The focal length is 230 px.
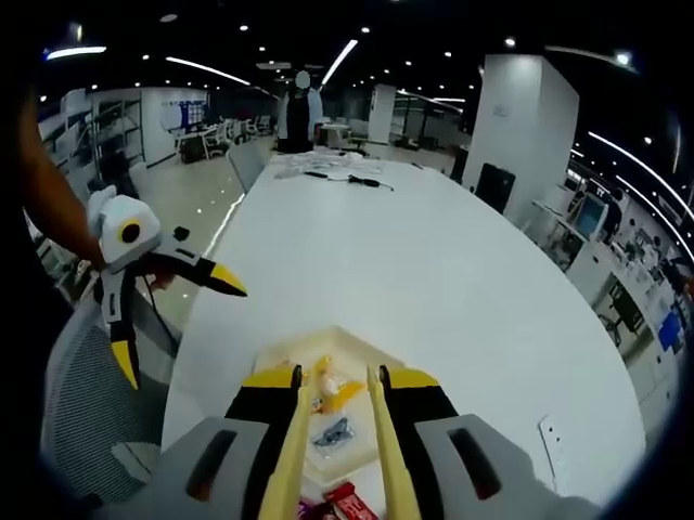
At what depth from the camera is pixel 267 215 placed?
2.143 feet

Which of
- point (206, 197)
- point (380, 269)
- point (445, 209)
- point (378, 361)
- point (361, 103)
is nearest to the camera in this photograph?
point (378, 361)

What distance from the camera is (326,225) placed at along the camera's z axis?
2.075ft

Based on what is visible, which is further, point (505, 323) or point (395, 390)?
point (505, 323)

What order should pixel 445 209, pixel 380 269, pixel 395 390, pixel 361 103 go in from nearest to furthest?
pixel 395 390 → pixel 380 269 → pixel 445 209 → pixel 361 103

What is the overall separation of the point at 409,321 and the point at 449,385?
13.9 centimetres

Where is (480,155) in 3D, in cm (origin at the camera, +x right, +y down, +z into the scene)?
(180.3, -144.0, 233.8)

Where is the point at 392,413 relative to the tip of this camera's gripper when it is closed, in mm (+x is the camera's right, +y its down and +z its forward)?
(6, -3, -60)

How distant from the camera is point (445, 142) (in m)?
4.818

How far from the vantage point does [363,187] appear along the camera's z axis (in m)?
0.936

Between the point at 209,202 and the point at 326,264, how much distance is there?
3.085 m

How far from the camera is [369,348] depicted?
310 mm

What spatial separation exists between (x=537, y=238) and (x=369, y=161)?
2.279 meters

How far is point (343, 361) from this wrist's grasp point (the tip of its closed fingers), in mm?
203

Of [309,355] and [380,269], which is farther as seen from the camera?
[380,269]

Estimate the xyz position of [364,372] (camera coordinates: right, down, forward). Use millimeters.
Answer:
(32, 151, 300)

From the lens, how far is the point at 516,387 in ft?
0.898

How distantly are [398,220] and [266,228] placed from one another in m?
0.409

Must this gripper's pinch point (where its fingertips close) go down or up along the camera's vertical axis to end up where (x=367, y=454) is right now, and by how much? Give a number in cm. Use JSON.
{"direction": "down", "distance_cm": 16.8}

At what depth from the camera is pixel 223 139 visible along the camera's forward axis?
4502 millimetres

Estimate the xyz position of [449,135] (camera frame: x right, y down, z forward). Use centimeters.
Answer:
(270.6, -329.2, 467.2)

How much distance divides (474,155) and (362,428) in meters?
3.297

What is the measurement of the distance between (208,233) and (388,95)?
5.594m

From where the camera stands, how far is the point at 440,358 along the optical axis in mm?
331

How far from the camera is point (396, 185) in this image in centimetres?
102.8

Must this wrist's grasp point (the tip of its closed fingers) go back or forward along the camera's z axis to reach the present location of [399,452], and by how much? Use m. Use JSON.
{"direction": "back", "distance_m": 0.078}

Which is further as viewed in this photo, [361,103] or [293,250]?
[361,103]
